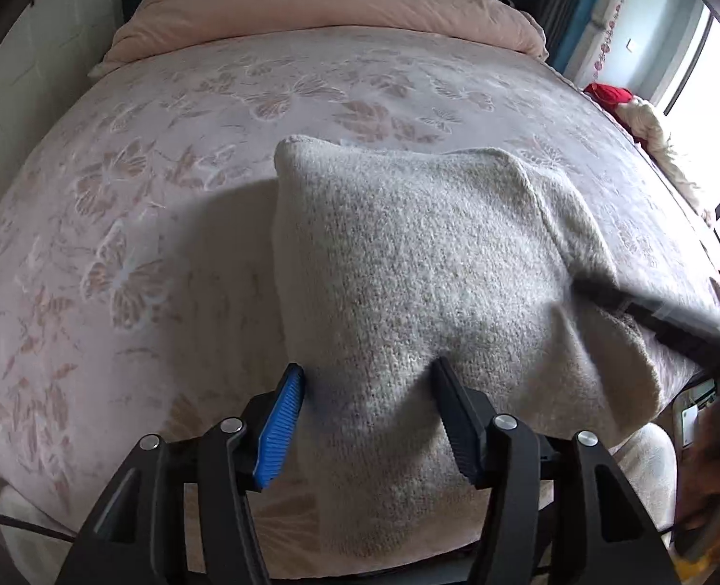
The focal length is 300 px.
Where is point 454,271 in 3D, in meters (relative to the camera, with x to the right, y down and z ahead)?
(0.046, -0.010, 0.140)

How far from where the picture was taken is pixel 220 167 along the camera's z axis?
244mm

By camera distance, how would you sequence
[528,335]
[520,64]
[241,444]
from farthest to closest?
[520,64]
[528,335]
[241,444]

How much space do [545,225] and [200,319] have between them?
24.0cm

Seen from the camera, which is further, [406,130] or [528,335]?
[406,130]

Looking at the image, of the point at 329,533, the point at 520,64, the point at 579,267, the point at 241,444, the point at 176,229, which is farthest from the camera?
the point at 520,64

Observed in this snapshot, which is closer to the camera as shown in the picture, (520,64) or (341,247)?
(341,247)

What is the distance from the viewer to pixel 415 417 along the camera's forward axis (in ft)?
0.36

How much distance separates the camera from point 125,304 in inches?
6.60

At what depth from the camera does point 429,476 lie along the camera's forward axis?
3.99 inches

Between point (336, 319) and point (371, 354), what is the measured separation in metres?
0.02

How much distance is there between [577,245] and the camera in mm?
174

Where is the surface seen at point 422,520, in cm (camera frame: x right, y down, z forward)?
(2.5, 9.4, 9.4)

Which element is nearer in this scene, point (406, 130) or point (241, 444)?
point (241, 444)

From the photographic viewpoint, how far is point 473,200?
0.17 m

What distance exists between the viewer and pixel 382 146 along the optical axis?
0.919ft

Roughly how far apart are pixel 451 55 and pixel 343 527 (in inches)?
35.54

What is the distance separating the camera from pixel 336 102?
32.6 centimetres

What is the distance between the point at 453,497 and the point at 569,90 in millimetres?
1271

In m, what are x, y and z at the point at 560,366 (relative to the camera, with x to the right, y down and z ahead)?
(0.115, 0.042, 0.139)

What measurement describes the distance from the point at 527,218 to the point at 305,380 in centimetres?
16.8

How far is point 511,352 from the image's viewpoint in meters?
0.13

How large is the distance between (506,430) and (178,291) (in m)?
0.20
